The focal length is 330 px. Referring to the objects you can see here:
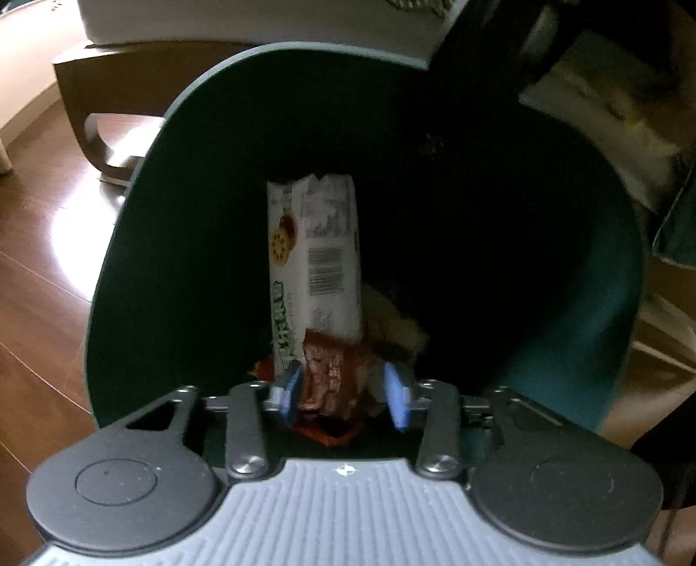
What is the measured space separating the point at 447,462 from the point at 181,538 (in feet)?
0.175

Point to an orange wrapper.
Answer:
[326, 436]

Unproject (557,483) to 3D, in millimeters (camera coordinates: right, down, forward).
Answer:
(41, 39, 46)

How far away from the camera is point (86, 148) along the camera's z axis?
1.442 ft

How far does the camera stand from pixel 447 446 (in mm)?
65

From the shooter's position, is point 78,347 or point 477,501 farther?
point 78,347

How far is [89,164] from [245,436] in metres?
0.743

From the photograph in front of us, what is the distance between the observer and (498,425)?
7.2cm

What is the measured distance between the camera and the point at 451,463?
5.9 centimetres

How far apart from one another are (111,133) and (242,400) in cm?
75.9

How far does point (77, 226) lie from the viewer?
1.372 feet

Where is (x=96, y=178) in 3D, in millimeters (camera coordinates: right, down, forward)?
(-508, -212, 476)

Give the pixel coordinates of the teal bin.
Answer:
(131, 244)

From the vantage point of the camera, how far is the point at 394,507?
4.8 centimetres

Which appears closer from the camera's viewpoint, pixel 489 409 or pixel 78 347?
pixel 489 409

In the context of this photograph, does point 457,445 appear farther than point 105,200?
No

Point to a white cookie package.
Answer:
(313, 257)

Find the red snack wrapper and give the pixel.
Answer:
(329,379)

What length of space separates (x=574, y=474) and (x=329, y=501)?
0.165 feet

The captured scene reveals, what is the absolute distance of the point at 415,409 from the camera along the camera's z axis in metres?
0.093

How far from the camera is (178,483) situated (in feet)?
0.157
